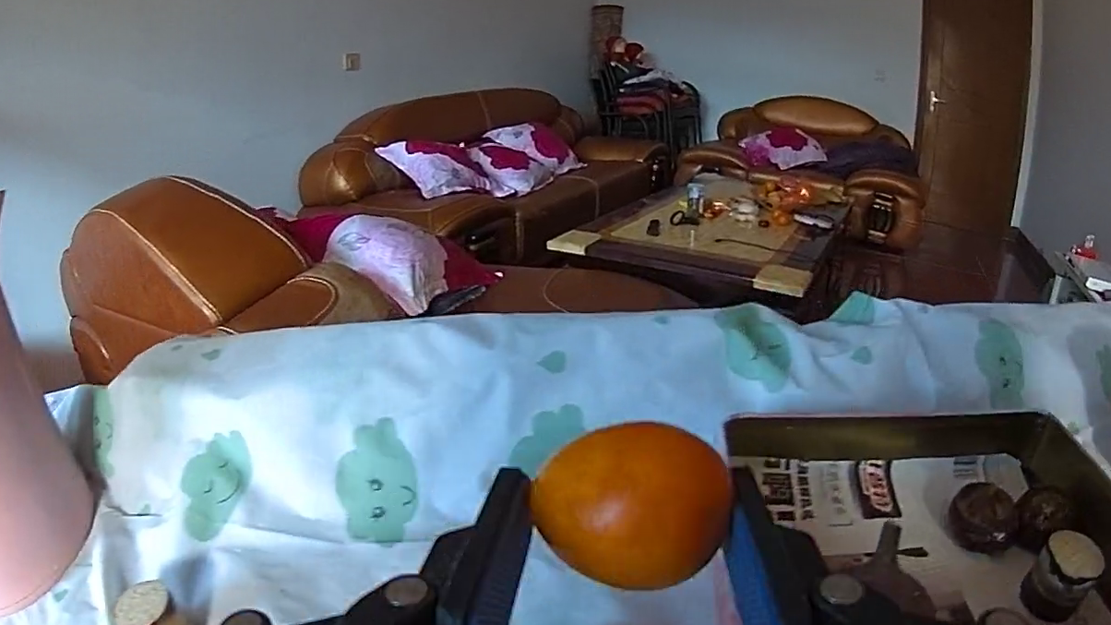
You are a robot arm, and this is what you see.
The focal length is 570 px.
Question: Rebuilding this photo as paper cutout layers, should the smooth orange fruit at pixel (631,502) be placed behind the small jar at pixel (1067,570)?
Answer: No

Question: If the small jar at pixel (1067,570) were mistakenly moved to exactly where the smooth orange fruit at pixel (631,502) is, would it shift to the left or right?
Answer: Left

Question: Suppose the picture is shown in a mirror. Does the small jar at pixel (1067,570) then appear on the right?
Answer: No

